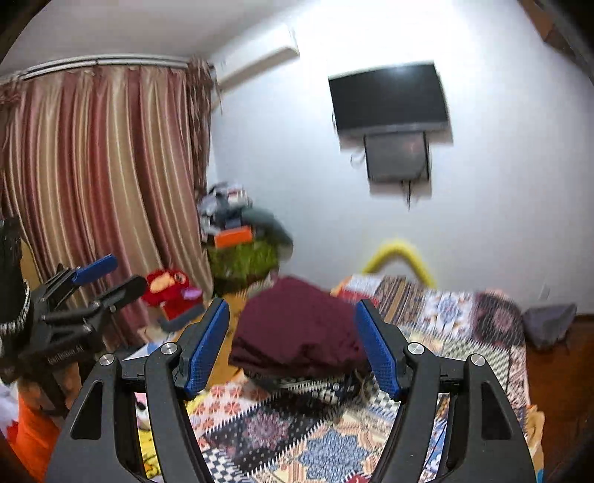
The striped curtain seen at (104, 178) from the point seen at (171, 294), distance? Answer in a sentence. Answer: The distance from the striped curtain seen at (104, 178) to the point seen at (171, 294) is 1.032 metres.
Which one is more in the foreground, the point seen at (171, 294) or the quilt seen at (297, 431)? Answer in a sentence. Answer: Depth-wise, of the point seen at (171, 294) and the quilt seen at (297, 431), the nearer is the quilt.
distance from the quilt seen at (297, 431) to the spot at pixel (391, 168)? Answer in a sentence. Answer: Measured in 3D, the distance from the quilt seen at (297, 431) to the spot at pixel (391, 168) is 1.330 metres.
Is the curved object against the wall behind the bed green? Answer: No, it is yellow.
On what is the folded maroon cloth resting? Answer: On the patterned patchwork cover
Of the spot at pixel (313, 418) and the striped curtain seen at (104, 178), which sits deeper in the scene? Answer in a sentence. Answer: Of the spot at pixel (313, 418) and the striped curtain seen at (104, 178), the one farther from the camera is the striped curtain seen at (104, 178).
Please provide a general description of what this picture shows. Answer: A gripper with blue-padded fingers is held before a patchwork-covered surface bearing folded dark cloth, in a room with a curtain and wall-mounted equipment.
